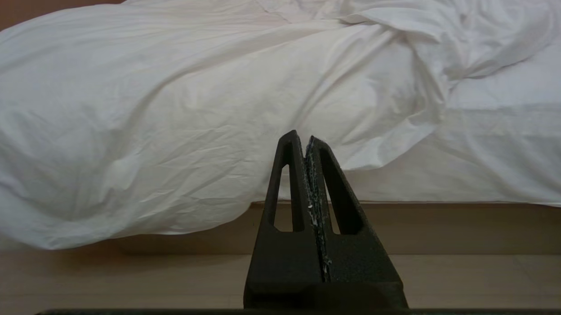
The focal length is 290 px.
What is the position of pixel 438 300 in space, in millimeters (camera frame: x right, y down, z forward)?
(439, 398, 794)

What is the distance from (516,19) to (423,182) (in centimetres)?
34.4

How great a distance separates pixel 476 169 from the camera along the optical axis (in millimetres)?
577

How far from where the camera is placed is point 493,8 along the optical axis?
0.549m

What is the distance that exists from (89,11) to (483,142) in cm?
91.2

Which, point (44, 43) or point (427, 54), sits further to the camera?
point (44, 43)

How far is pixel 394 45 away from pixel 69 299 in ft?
3.261

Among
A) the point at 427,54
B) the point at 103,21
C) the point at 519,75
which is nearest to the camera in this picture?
the point at 427,54

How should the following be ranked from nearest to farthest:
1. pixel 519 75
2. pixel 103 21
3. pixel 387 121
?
pixel 387 121 → pixel 519 75 → pixel 103 21

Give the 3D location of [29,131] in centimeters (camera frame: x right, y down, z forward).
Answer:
(-44.2, -4.6, 51.3)

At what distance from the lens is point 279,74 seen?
46.9 cm

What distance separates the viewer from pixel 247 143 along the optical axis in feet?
1.568

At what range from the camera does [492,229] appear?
0.842 metres

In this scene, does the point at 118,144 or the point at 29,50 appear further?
the point at 29,50

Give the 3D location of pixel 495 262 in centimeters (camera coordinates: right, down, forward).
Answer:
(67.0, 32.7, 88.7)

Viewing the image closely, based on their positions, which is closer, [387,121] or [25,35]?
[387,121]

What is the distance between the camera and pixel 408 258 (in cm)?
89.5

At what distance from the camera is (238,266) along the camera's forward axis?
2.795 feet

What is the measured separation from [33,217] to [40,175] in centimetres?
11.4

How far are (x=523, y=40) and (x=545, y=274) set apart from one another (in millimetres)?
754

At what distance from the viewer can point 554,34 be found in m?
0.683

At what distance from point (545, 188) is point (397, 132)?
0.385m

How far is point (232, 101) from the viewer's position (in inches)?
18.41
